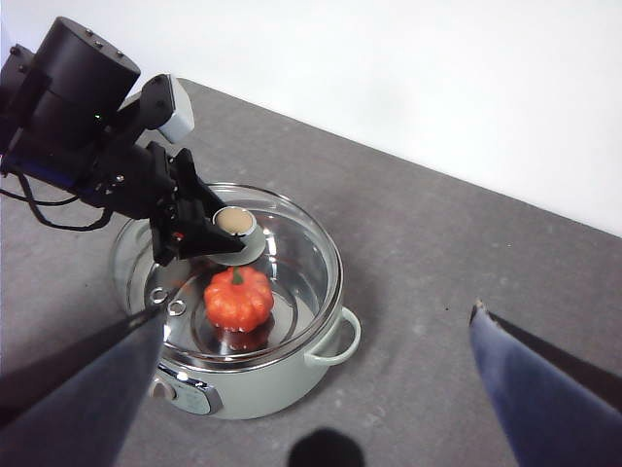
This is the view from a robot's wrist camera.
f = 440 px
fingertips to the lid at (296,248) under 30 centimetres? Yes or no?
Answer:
No
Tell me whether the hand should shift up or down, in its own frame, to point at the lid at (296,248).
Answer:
down
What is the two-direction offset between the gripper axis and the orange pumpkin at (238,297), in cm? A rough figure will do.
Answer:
left: 9, down: 18
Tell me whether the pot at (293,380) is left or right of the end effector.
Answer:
left
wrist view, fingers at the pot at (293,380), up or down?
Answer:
down
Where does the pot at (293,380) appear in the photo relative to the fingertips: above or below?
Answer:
Below
